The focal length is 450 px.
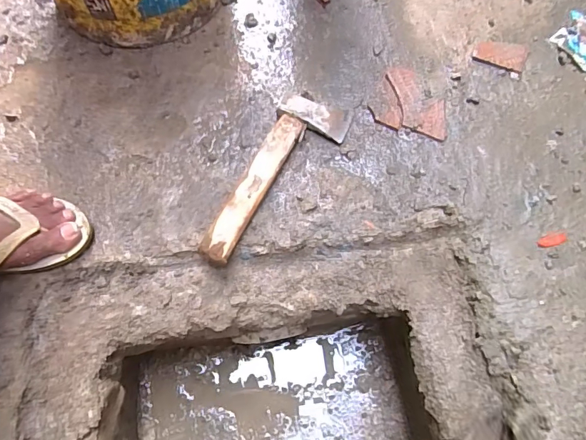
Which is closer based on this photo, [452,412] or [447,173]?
[452,412]

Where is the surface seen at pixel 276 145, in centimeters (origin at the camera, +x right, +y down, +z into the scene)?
(-2.2, -9.7, 58.2)

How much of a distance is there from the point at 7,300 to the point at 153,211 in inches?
7.81

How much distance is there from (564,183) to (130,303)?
1.895 ft

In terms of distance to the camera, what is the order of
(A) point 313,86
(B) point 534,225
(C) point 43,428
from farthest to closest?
(A) point 313,86 → (B) point 534,225 → (C) point 43,428

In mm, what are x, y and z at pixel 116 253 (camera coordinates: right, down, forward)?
(-220, 41, 555)

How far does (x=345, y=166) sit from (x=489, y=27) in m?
0.333

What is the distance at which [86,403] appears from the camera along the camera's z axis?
0.519m

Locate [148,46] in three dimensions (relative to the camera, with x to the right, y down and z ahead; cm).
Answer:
(-21.6, -25.9, 66.7)

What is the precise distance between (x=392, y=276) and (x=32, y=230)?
0.436 metres

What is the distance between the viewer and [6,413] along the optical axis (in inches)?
19.22

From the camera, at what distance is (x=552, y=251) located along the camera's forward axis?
545 mm

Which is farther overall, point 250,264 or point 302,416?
point 302,416

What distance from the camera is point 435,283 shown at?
22.26 inches

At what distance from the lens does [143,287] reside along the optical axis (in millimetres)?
564

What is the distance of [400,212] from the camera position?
22.47 inches

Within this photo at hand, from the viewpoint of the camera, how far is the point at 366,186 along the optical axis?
583mm

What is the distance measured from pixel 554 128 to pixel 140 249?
1.887 ft

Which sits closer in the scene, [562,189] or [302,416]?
[562,189]

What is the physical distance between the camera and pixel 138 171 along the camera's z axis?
1.953 ft

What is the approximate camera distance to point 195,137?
0.611 m

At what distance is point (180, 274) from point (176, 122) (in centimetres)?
21.4

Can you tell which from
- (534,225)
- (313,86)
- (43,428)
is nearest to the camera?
(43,428)
